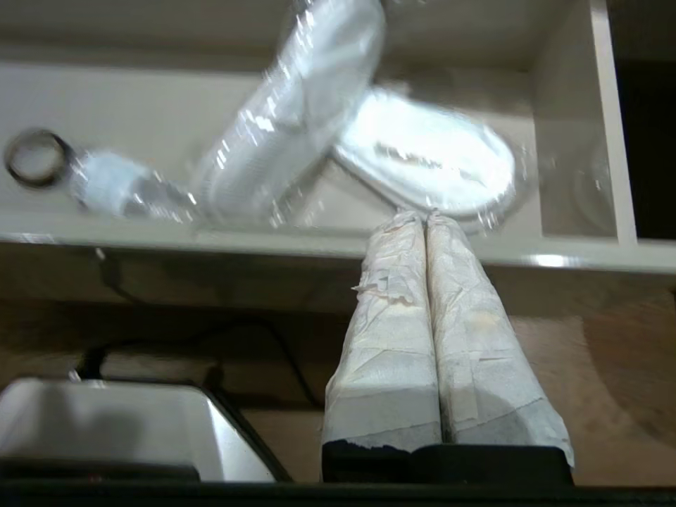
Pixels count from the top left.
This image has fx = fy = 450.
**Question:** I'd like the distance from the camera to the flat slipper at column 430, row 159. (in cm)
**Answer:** 46.7cm.

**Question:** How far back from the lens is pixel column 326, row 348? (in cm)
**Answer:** 85.3cm.

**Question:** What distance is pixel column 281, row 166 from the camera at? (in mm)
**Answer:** 450mm.

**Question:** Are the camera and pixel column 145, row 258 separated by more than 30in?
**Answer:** No.

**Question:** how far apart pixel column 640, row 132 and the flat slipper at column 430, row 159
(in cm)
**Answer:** 76.8cm.

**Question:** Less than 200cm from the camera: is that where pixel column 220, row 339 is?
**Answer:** Yes.

